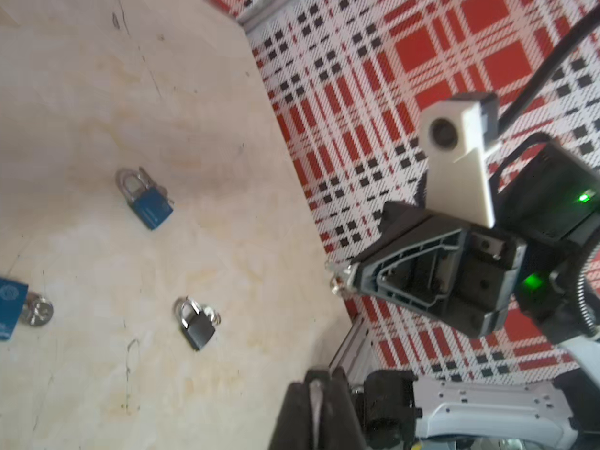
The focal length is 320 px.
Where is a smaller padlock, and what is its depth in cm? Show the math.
Position in the image: (150, 203)
Endpoints: (129, 205), (156, 183)
Apparent size = √((156 - 129)² + (205 - 183)²) = 35 px
Real size ≈ 3.8 cm
Depth = focal length × real size / apparent size = 320 × 3.8 / 35 = 34.7 cm
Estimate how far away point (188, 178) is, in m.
0.434
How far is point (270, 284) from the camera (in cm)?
51.9
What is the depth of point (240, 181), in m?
0.541
